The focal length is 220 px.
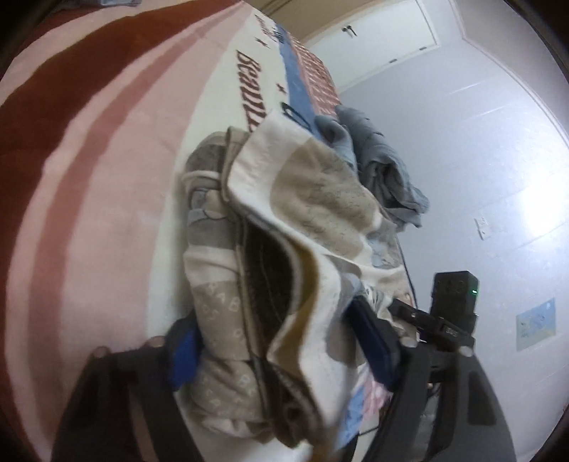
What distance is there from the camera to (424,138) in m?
1.53

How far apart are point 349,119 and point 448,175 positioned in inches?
64.96

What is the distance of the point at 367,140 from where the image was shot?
296 millimetres

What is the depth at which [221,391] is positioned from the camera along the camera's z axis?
0.236 ft

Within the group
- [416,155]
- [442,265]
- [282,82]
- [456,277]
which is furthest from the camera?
[416,155]

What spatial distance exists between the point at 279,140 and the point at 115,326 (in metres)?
0.13

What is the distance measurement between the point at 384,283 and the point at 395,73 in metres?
2.91

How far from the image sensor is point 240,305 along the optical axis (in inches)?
3.40

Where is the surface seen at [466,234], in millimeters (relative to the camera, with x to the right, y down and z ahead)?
(1374, -50, 1204)

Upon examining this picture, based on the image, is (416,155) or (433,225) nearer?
(433,225)

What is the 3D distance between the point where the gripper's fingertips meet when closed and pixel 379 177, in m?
0.26

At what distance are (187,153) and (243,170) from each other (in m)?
0.06

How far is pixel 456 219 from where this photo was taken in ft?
4.20

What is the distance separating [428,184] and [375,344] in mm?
1892

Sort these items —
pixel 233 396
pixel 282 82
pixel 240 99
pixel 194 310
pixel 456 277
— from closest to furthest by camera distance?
pixel 233 396, pixel 194 310, pixel 240 99, pixel 456 277, pixel 282 82

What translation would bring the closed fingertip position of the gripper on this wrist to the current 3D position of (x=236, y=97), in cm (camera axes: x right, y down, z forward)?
(-5.2, -19.2, 6.9)

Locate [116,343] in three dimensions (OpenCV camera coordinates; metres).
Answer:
(-0.074, 0.046, 0.067)

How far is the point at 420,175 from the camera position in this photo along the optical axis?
1.54 m

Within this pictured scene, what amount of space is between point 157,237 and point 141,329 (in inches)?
1.88

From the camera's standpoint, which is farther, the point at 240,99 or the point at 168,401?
the point at 240,99

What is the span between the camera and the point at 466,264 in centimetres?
117.1

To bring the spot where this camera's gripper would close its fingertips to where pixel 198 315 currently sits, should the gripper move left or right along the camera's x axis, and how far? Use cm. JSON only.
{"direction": "left", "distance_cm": 3.7}

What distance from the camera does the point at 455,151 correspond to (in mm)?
1316

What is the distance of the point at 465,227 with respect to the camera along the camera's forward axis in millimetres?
1218

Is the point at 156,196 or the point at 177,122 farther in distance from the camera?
the point at 177,122

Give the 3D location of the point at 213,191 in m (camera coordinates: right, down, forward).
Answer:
(-0.034, -0.024, 0.100)

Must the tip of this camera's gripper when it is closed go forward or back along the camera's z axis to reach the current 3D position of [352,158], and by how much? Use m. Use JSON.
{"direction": "forward", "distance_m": 0.164}
